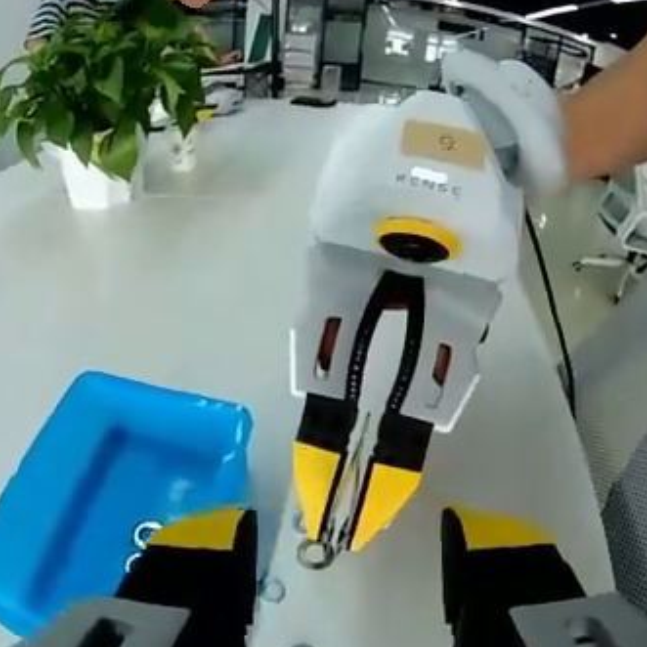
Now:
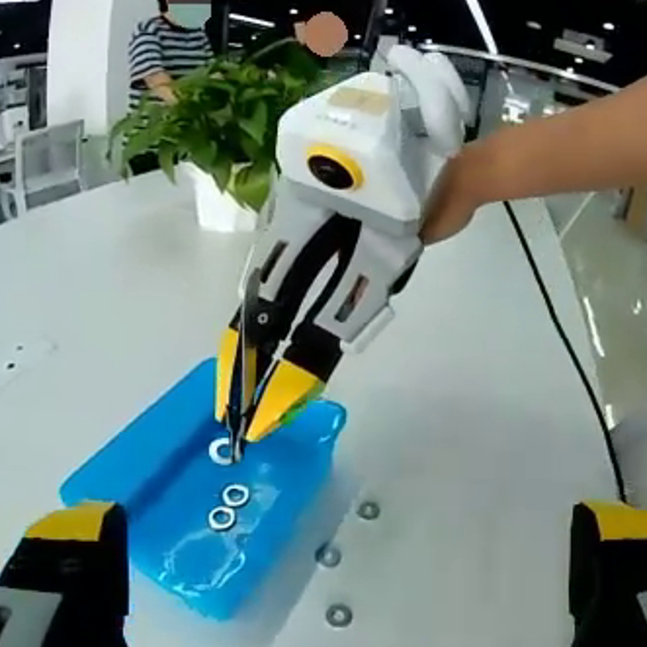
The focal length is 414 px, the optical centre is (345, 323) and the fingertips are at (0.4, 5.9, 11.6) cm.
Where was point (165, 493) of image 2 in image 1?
[73, 548]
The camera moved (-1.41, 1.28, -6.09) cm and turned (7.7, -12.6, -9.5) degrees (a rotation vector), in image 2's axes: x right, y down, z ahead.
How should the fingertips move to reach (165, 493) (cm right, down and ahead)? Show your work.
In image 1: (73, 548)
Lens distortion: too large to triangulate
Depth ≈ 25.6 cm
Right of the camera ≈ -12.8 cm
Down from the camera ≈ 12.1 cm
Offset = (right, down, depth) − fingertips = (-12.8, 12.1, 25.6) − (0.4, 5.9, 11.6) = (-13.2, 6.2, 14.0) cm
Would the fingertips close on that exact spot? no
